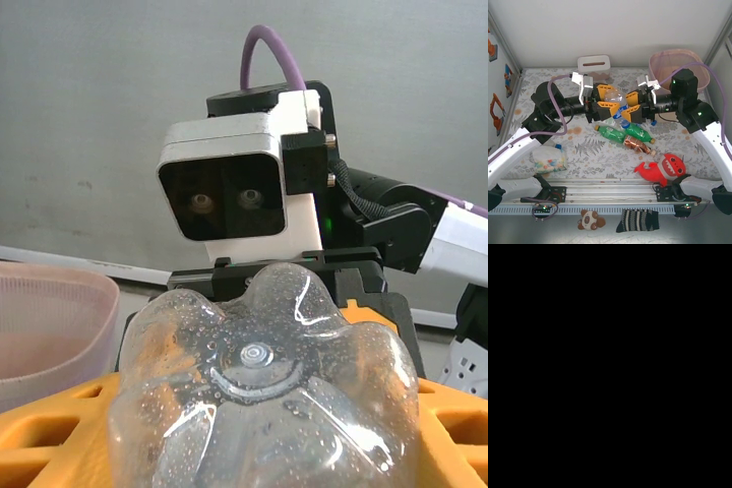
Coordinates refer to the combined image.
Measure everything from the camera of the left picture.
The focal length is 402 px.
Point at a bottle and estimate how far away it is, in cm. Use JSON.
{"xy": [260, 386], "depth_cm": 6.0}
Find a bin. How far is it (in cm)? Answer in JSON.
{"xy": [17, 306], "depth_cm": 55.7}
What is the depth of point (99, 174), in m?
0.757
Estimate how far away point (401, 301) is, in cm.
14.6
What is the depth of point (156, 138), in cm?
72.5
